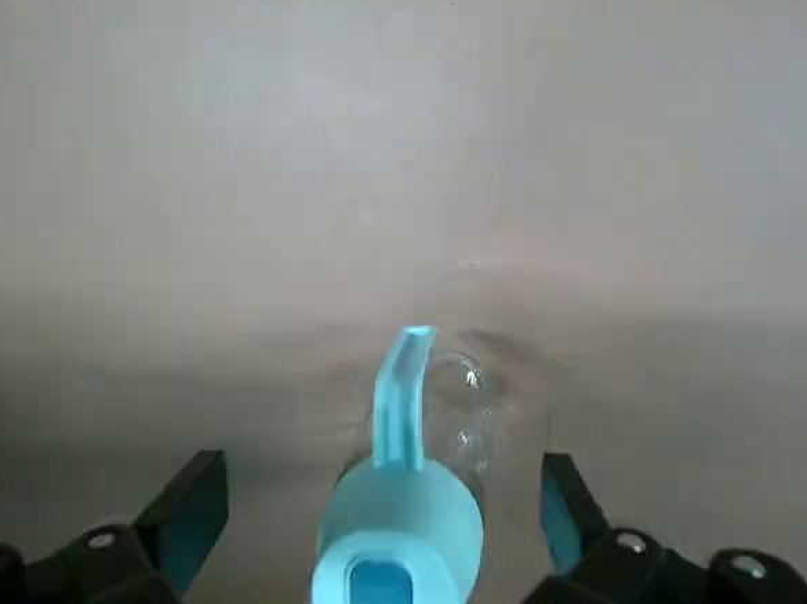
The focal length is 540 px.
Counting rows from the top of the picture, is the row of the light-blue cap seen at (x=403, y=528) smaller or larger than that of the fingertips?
Larger
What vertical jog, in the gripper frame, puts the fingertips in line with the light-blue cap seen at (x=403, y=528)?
Down: 38 mm
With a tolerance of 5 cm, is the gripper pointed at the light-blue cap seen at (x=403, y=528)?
Yes
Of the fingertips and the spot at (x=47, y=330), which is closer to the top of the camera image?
The spot at (x=47, y=330)
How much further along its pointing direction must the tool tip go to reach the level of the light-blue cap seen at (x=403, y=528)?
28 mm
